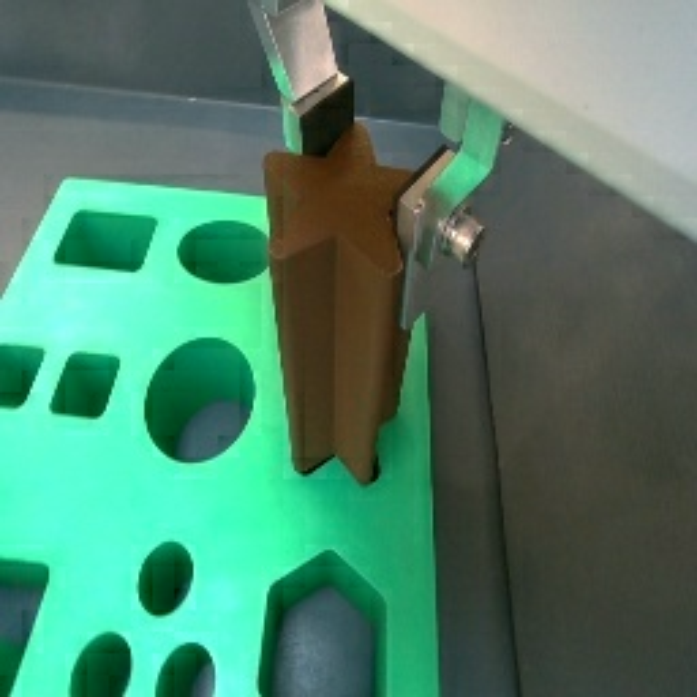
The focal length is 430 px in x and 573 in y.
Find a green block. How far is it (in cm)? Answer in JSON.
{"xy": [121, 319], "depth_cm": 22.3}
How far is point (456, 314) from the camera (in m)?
0.300
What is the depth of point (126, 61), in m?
0.387
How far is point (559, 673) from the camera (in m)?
0.187
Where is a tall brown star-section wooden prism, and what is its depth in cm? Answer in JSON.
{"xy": [338, 270], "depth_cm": 12.2}
